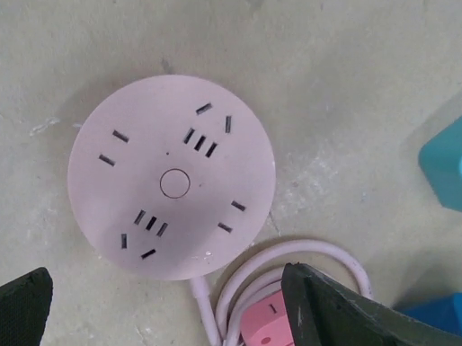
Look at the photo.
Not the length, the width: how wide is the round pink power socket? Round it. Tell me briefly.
Somewhere near 10 cm.
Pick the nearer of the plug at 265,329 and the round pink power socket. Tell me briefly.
The round pink power socket is nearer the lens.
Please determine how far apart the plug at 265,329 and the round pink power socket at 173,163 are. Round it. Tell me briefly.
Best guess: 10 cm.
